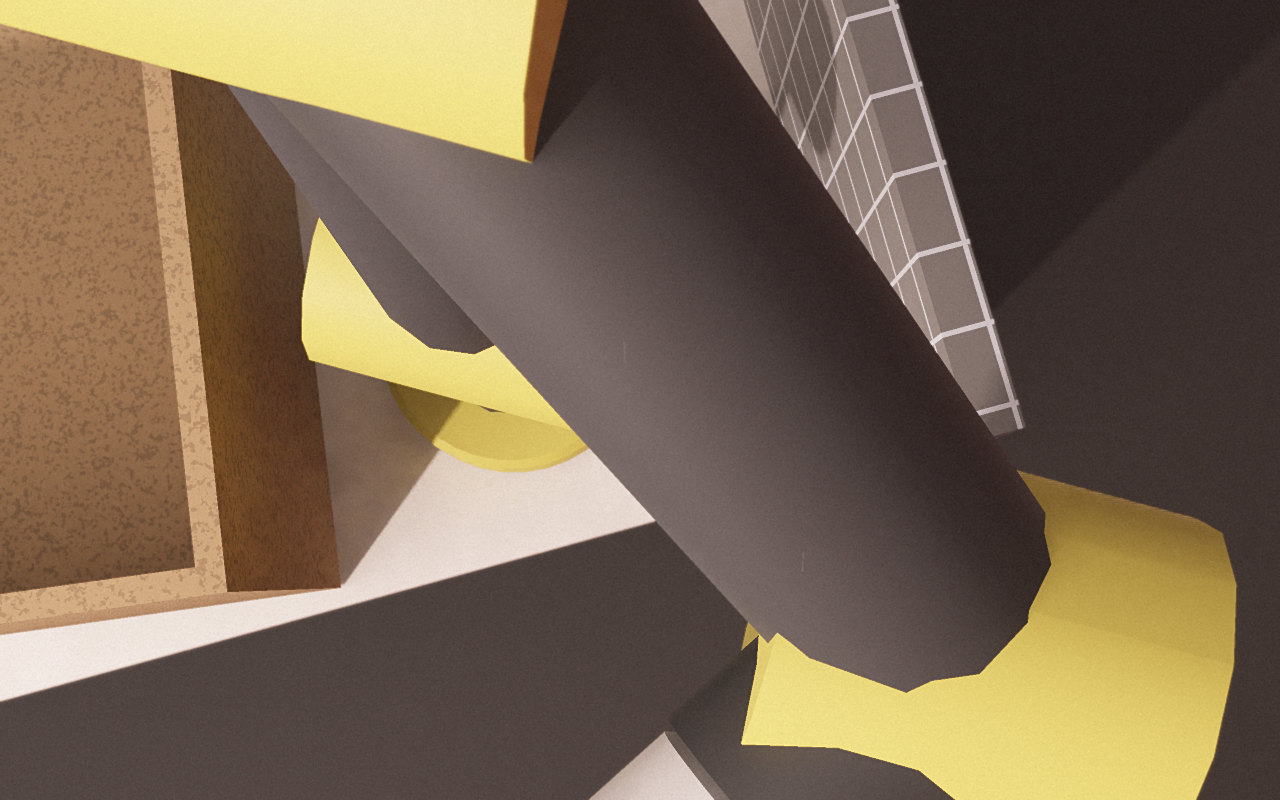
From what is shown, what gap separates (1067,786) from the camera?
1.212 ft

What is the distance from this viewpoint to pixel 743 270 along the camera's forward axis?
0.296 m

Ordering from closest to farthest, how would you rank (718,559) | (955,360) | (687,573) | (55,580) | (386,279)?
1. (718,559)
2. (386,279)
3. (955,360)
4. (55,580)
5. (687,573)

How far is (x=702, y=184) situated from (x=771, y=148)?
2.3 centimetres

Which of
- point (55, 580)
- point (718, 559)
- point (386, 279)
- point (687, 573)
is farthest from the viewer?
point (687, 573)

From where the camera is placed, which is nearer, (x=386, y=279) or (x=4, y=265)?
(x=386, y=279)

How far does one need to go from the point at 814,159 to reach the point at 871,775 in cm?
41.7

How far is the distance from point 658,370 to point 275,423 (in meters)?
0.410

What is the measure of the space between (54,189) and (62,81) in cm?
5.6

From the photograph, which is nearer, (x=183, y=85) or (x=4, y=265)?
(x=183, y=85)

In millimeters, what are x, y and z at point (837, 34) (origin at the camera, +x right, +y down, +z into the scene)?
(77, -143, 618)

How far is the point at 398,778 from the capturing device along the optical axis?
158.7cm

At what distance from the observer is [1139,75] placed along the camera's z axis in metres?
1.671

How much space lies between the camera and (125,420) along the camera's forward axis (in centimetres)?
78.5

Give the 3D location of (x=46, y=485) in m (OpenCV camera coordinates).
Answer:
(-0.293, 0.042, 0.781)

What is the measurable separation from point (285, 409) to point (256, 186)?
10.1 centimetres

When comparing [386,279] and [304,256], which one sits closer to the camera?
[386,279]

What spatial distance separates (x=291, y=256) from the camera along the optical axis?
0.767 meters

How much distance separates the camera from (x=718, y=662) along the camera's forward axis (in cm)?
160.1

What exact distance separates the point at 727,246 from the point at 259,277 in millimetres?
435

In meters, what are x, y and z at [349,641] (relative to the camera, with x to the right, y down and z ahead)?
(-0.294, 0.245, 1.602)

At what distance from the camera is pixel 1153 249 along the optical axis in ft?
5.414

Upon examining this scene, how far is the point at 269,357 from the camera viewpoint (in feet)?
2.247
